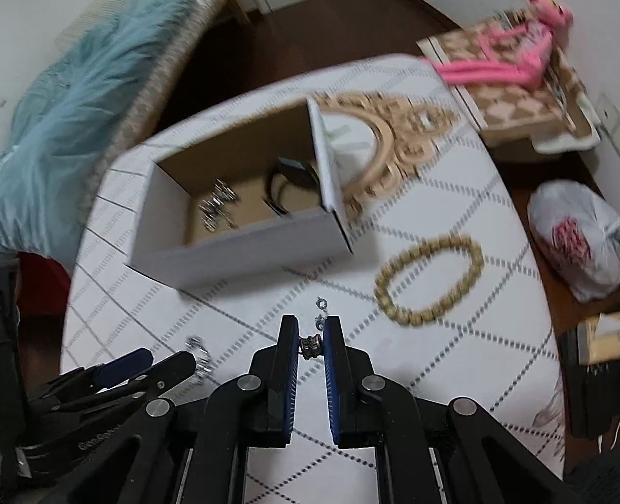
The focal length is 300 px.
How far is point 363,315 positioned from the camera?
214mm

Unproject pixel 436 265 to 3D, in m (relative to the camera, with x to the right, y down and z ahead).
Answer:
(0.095, 0.011, 0.211)

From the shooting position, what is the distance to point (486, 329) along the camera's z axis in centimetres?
18.0

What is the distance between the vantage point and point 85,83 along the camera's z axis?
1.557ft

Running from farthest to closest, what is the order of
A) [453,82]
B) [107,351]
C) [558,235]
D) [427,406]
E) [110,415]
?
[453,82] → [558,235] → [107,351] → [110,415] → [427,406]

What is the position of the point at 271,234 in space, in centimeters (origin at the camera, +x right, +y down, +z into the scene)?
(-2.6, -1.1, 19.6)

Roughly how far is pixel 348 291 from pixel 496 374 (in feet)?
0.424

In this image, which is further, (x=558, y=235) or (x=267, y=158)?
(x=558, y=235)

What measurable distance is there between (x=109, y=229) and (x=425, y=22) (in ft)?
5.323

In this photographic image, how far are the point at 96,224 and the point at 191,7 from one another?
3.611 feet

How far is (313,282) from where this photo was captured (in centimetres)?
23.7

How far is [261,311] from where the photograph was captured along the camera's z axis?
241 mm

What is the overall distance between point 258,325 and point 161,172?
187 mm

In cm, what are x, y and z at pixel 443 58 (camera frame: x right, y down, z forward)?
(36.3, -52.4, 62.0)

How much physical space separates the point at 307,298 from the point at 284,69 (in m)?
1.313

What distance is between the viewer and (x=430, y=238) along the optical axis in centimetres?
22.1

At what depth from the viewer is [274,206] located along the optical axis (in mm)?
257

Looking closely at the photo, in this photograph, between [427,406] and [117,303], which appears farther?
[117,303]

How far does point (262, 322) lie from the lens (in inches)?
9.30

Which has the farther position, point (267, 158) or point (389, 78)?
point (389, 78)

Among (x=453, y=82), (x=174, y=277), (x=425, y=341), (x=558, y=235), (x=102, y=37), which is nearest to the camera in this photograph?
(x=425, y=341)

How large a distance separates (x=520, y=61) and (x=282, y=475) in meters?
0.888

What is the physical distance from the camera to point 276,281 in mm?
248
